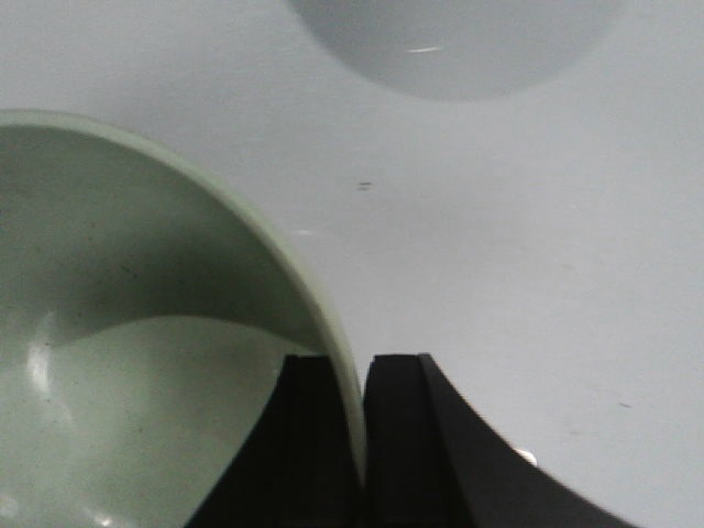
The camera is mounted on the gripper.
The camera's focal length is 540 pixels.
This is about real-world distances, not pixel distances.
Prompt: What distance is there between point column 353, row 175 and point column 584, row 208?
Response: The distance is about 10.5 centimetres.

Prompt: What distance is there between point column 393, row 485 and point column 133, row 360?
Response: The distance is about 10.4 centimetres.

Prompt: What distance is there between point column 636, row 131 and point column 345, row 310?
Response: The distance is about 15.2 centimetres.

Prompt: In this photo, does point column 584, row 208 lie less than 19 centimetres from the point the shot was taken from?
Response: no

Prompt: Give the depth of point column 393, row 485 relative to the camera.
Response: 8.0 centimetres, roughly.

